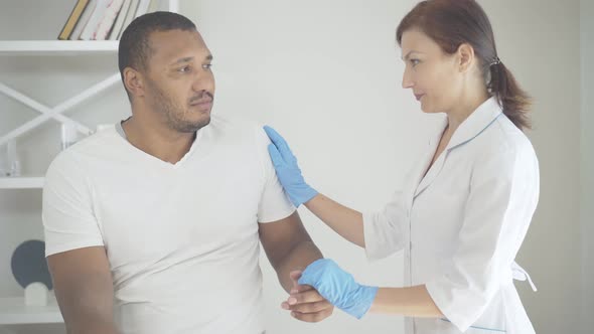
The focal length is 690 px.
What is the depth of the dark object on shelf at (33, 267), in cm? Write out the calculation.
Edges: (25, 240), (25, 287)
Real size ≈ 16.6 cm
Size in the image = 287 − 240 = 47 px
Distance from the camera = focal length × real size / size in the image = 690 × 16.6 / 47 = 243.7 cm
